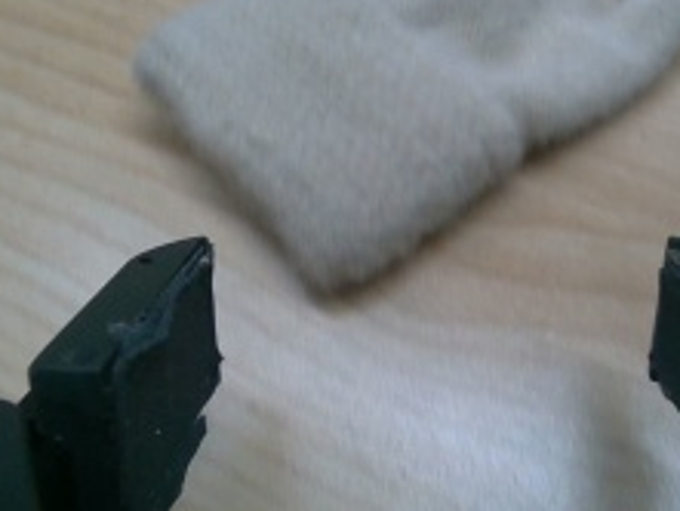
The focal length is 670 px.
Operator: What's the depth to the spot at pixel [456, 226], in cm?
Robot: 14.1 cm
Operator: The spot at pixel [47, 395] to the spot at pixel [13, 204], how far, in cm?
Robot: 10.3 cm
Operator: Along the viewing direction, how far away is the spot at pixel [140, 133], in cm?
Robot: 16.2 cm
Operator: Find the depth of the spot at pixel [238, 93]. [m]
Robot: 0.145 m
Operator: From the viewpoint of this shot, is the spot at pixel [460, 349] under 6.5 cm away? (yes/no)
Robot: no
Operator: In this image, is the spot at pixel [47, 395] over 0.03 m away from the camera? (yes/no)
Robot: yes
